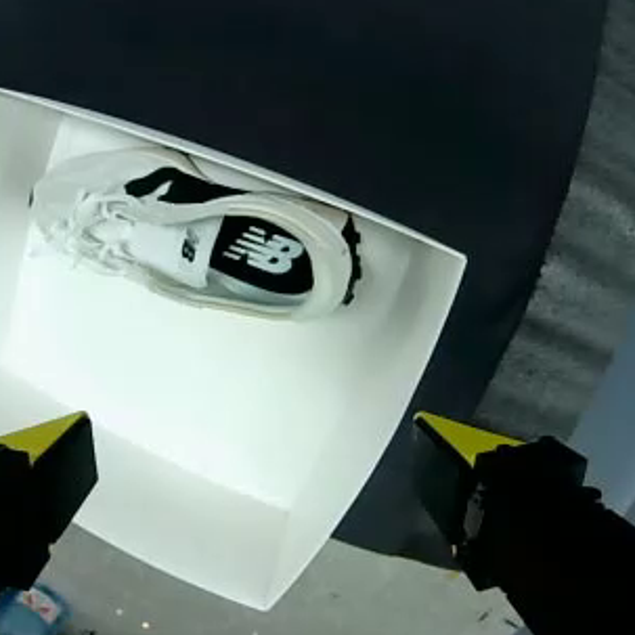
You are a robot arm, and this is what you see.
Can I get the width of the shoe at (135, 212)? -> around 87 mm
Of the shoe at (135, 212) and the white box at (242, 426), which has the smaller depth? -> the shoe
